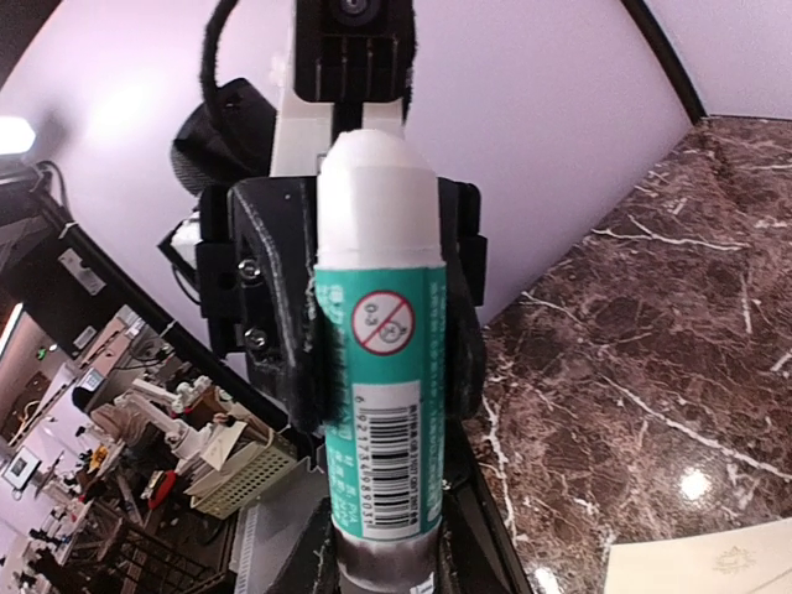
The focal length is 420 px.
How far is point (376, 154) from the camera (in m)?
0.067
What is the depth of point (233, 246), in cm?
13.4
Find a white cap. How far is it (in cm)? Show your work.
Location: (378, 217)
Endpoints: (318, 199), (437, 199)
Size in pixels = 437 - 318 = 119 px
Real size: about 2.0 cm
Distance = focal length * real size / size in pixels = 420 * 2.0 / 119 = 7.1 cm
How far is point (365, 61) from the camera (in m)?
0.116
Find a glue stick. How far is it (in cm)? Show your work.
Location: (380, 266)
Endpoints: (332, 361), (443, 361)
Size in pixels = 443 - 332 = 111 px
Real size: about 1.9 cm
Distance = focal length * real size / size in pixels = 420 * 1.9 / 111 = 7.2 cm
